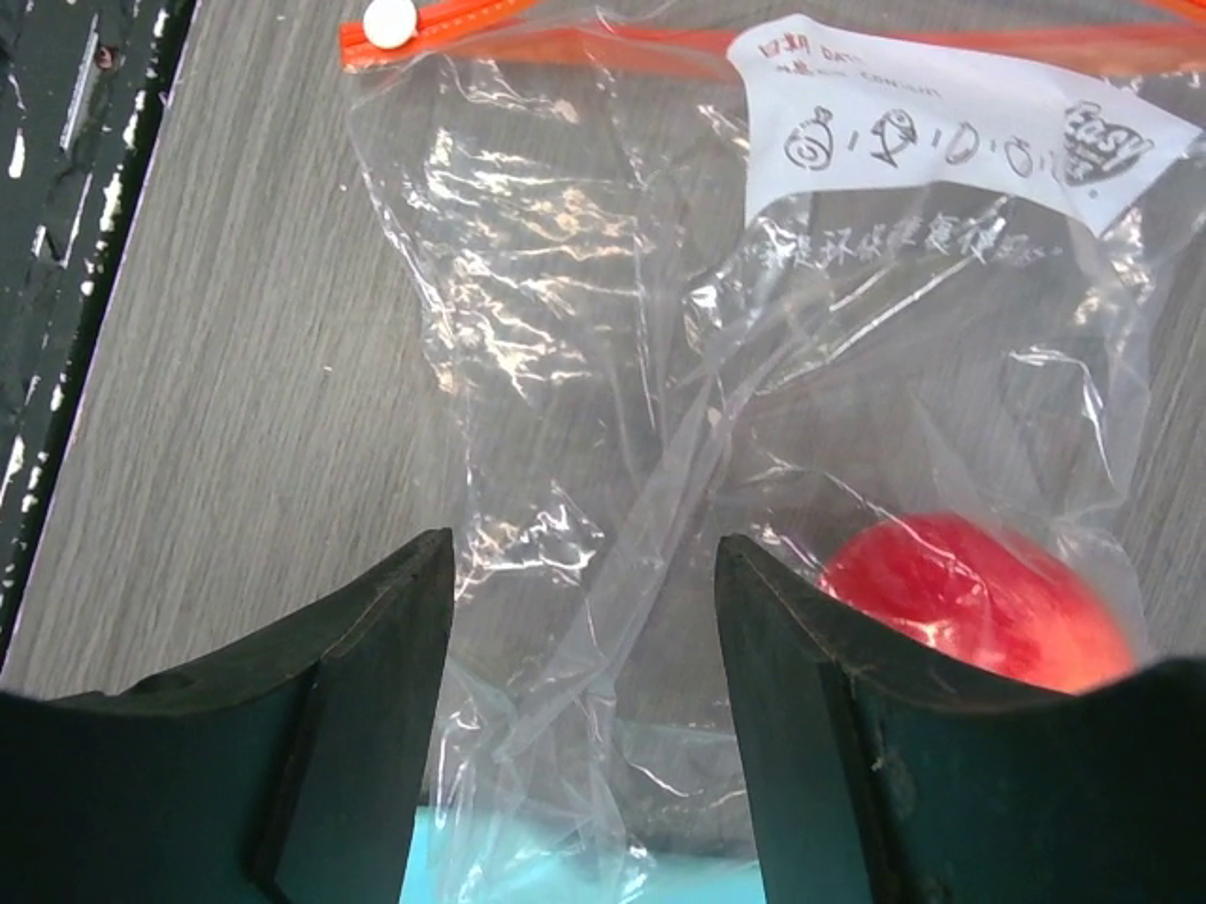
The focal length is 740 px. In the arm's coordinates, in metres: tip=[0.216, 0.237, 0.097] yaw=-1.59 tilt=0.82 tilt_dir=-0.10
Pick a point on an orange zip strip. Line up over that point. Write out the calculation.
Orange zip strip: pixel (1086, 48)
Spot straight below the gripper: (563, 499)
Gap right in the image: about 0.142 m
Gap up in the image: about 0.128 m
Image right, in the arm's axes = (cos(yaw), sin(yaw)) = (cos(-1.59), sin(-1.59)) = (-0.019, -1.000)
Image up, in the arm's axes = (-sin(yaw), cos(yaw)) = (1.000, -0.019)
Move = gap right * image right + gap up * image up = 0.142 * (-0.019, -1.000) + 0.128 * (1.000, -0.019) = (0.125, -0.144) m
Goal = tip + move = (0.216, 0.237) + (0.125, -0.144) = (0.341, 0.093) m
Distance to move = sqrt(0.125^2 + (-0.144)^2) = 0.191 m
Already lined up (within 0.02 m)? 0.191 >= 0.02, so no
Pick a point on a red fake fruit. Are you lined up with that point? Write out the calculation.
Red fake fruit: pixel (1003, 607)
Spot straight below the gripper: (563, 499)
Gap right in the image: about 0.101 m
Gap up in the image: about -0.018 m
Image right, in the arm's axes = (cos(yaw), sin(yaw)) = (cos(-1.59), sin(-1.59)) = (-0.019, -1.000)
Image up, in the arm's axes = (-sin(yaw), cos(yaw)) = (1.000, -0.019)
Move = gap right * image right + gap up * image up = 0.101 * (-0.019, -1.000) + (-0.018) * (1.000, -0.019) = (-0.020, -0.101) m
Goal = tip + move = (0.216, 0.237) + (-0.020, -0.101) = (0.196, 0.136) m
Distance to move = sqrt((-0.020)^2 + (-0.101)^2) = 0.103 m
Lined up (within 0.02 m)? 0.103 >= 0.02, so no
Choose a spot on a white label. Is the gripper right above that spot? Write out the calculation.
White label: pixel (852, 112)
Spot straight below the gripper: (563, 499)
Gap right in the image: about 0.060 m
Gap up in the image: about 0.094 m
Image right, in the arm's axes = (cos(yaw), sin(yaw)) = (cos(-1.59), sin(-1.59)) = (-0.019, -1.000)
Image up, in the arm's axes = (-sin(yaw), cos(yaw)) = (1.000, -0.019)
Move = gap right * image right + gap up * image up = 0.060 * (-0.019, -1.000) + 0.094 * (1.000, -0.019) = (0.093, -0.062) m
Goal = tip + move = (0.216, 0.237) + (0.093, -0.062) = (0.309, 0.175) m
Distance to move = sqrt(0.093^2 + (-0.062)^2) = 0.112 m
Lined up (within 0.02 m)? 0.112 >= 0.02, so no
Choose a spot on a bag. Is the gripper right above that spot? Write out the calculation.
Bag: pixel (713, 338)
Spot straight below the gripper: (563, 499)
Gap right in the image: about 0.047 m
Gap up in the image: about 0.052 m
Image right, in the arm's axes = (cos(yaw), sin(yaw)) = (cos(-1.59), sin(-1.59)) = (-0.019, -1.000)
Image up, in the arm's axes = (-sin(yaw), cos(yaw)) = (1.000, -0.019)
Move = gap right * image right + gap up * image up = 0.047 * (-0.019, -1.000) + 0.052 * (1.000, -0.019) = (0.051, -0.048) m
Goal = tip + move = (0.216, 0.237) + (0.051, -0.048) = (0.267, 0.189) m
Distance to move = sqrt(0.051^2 + (-0.048)^2) = 0.070 m
Lined up (within 0.02 m)? 0.070 >= 0.02, so no
